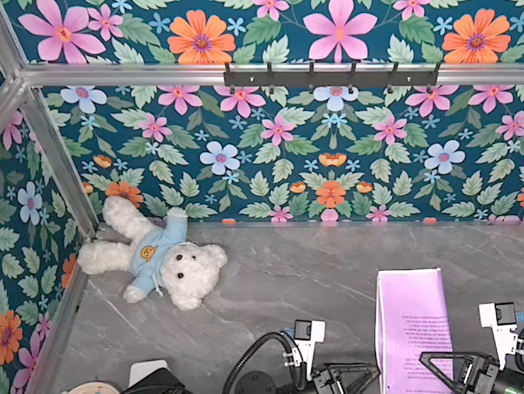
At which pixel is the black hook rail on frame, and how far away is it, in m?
(353, 77), 0.926 m
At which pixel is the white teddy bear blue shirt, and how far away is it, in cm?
(157, 255), 105.3 cm
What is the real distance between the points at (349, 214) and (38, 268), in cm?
71.2
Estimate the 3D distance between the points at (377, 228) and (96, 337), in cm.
68.1
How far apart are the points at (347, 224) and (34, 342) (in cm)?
75.6
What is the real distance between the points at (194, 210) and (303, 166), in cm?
29.2
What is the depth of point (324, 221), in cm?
125.7
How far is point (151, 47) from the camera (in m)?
0.916
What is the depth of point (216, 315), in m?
1.062
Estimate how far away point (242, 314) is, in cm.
106.3
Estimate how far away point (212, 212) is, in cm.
123.0
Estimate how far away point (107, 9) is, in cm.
86.6
